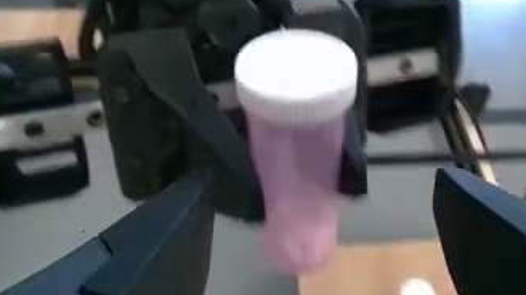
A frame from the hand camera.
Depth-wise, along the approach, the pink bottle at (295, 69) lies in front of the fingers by 21 millimetres.
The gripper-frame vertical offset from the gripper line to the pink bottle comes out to 22 millimetres up.
